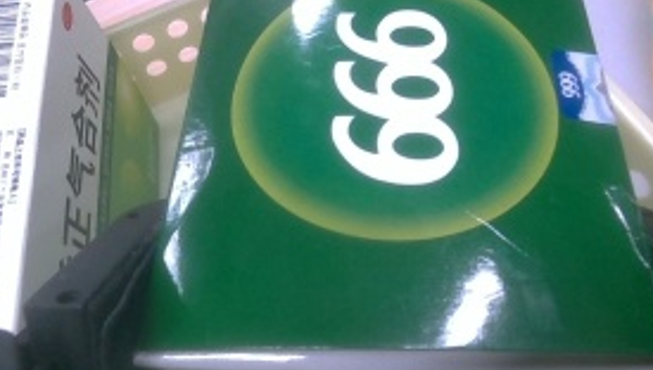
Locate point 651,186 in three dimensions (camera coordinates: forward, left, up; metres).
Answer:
(0.145, -0.093, 0.000)

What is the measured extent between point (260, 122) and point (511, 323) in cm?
4.5

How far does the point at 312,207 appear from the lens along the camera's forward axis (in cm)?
7.1

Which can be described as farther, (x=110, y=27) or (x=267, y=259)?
(x=110, y=27)

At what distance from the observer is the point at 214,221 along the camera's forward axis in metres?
0.071

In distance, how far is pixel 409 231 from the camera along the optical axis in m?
0.069

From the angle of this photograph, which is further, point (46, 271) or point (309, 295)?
point (46, 271)

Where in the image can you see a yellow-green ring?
(402,148)

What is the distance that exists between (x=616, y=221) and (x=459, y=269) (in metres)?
0.023

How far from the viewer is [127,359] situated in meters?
0.067

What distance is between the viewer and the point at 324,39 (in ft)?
0.280

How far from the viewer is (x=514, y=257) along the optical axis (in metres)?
0.067

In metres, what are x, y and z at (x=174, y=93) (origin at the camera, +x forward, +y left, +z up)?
(0.241, 0.070, 0.042)

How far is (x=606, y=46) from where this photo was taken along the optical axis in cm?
25.4

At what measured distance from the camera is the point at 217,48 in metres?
0.086

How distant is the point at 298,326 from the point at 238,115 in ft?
0.111

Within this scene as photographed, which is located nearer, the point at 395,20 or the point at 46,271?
the point at 395,20

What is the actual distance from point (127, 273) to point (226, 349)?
0.058 feet
